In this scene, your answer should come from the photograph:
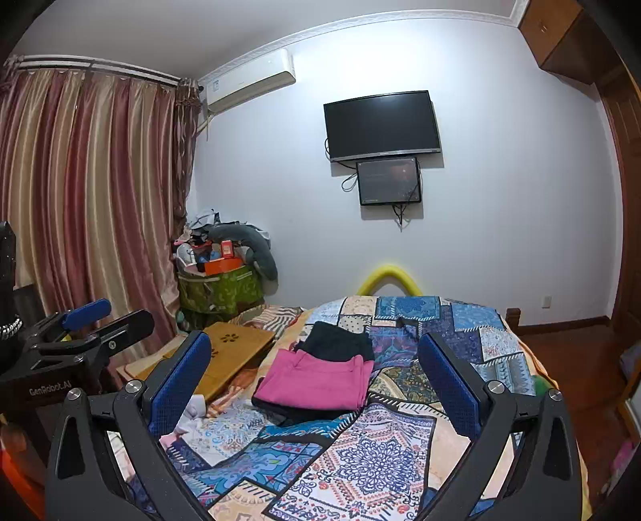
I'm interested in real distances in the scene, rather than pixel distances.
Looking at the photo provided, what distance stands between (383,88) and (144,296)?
2.236 meters

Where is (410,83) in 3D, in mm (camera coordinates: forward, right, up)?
(1247, 662, 1243)

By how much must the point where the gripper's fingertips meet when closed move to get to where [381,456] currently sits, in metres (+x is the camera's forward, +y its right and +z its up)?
(0.165, 0.105, -0.262)

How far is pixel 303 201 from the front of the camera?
175.4 centimetres

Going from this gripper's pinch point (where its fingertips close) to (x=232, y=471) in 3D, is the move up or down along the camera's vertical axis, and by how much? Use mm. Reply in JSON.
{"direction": "down", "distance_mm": 274}

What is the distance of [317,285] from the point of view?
1863mm

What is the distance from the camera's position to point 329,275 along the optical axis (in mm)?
1808

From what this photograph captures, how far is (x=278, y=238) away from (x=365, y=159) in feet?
2.887

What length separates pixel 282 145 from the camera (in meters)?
1.708

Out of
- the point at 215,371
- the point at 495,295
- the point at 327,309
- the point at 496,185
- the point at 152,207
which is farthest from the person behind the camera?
the point at 152,207

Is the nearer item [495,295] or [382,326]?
[382,326]

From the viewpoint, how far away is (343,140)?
146.7 centimetres

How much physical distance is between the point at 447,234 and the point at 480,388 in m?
1.601

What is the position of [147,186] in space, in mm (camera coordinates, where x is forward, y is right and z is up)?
(1561, -1304, 627)

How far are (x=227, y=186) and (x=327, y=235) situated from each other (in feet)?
3.263

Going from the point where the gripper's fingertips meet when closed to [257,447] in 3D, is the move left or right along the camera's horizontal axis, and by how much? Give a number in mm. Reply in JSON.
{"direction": "left", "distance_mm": 107}

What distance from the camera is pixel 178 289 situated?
1821 millimetres

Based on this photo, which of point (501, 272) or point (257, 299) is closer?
point (501, 272)

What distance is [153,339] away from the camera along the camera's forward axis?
146.9 cm

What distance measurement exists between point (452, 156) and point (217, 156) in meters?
1.892

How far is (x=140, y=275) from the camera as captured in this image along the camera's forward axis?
1.470 m

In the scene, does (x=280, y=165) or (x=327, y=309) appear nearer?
(x=327, y=309)

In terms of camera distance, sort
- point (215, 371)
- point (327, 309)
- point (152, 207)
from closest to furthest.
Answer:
point (215, 371)
point (327, 309)
point (152, 207)

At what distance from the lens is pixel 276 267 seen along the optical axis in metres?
1.960

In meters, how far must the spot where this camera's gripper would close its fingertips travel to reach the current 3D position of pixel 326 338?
0.585

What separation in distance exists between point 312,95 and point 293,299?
1598 millimetres

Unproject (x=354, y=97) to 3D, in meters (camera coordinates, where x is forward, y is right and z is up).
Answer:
(1.422, 0.286, 1.182)
